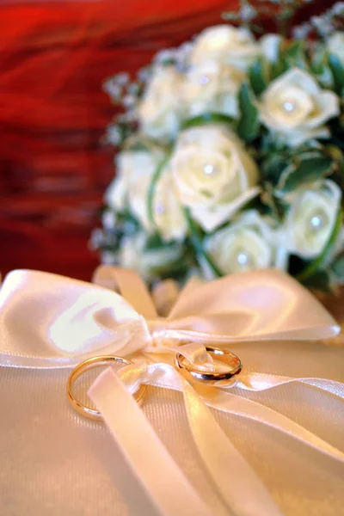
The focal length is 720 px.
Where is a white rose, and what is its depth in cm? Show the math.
Location: (212, 174)
Endpoints: (201, 126), (223, 221)
Size in pixels = √((223 − 201)² + (221 − 126)²) = 98 px
Physical size ≈ 5.8 cm
Distance from the camera = focal length × physical size ÷ size in pixels = 720 × 5.8 ÷ 98 = 42.6 cm
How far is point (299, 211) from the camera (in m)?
0.43
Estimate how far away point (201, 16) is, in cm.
53.6
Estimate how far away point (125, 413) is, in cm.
29.8
